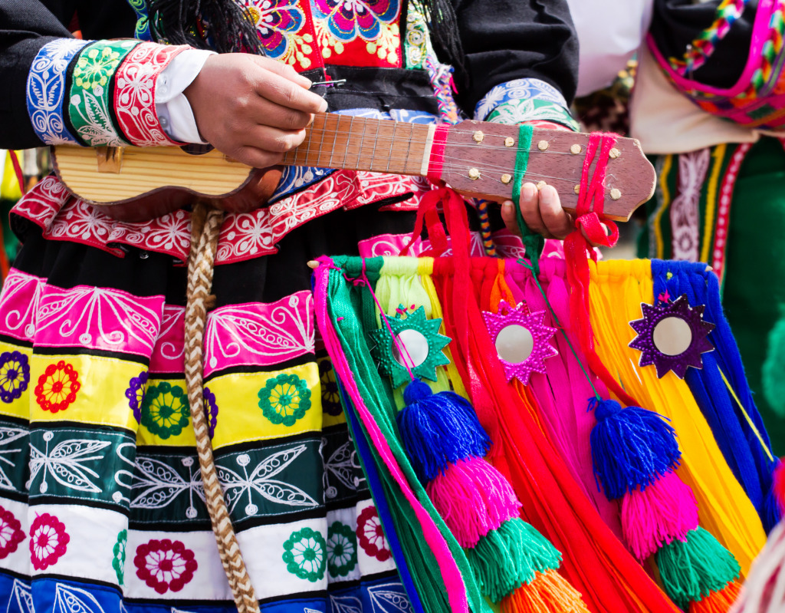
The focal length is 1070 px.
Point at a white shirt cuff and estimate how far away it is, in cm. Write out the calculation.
Location: (175, 97)
Endpoints: (174, 140), (185, 51)
Size in the image = √((185 − 174)² + (140 − 51)²) = 90 px
Physical size ≈ 8.8 cm
Depth = focal length × physical size / size in the image = 1070 × 8.8 / 90 = 104.6 cm
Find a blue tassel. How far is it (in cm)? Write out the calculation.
Location: (438, 430)
Endpoints: (405, 389), (463, 459)
Size in the image = √((463 − 405)² + (459 − 389)²) = 91 px
Physical size ≈ 8.4 cm
Depth = focal length × physical size / size in the image = 1070 × 8.4 / 91 = 98.8 cm
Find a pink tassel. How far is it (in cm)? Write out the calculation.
Location: (472, 499)
Endpoints: (436, 476), (506, 520)
Size in the image = √((506 − 436)² + (520 − 476)²) = 83 px
Physical size ≈ 7.5 cm
Depth = focal length × physical size / size in the image = 1070 × 7.5 / 83 = 96.7 cm
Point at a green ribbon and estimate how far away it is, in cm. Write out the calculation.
Location: (517, 179)
Endpoints: (519, 126), (534, 275)
Size in the image = √((534 − 519)² + (275 − 126)²) = 150 px
Physical size ≈ 15.0 cm
Depth = focal length × physical size / size in the image = 1070 × 15.0 / 150 = 107.0 cm
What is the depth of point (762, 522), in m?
1.019
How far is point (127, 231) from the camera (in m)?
1.113
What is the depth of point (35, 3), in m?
1.101
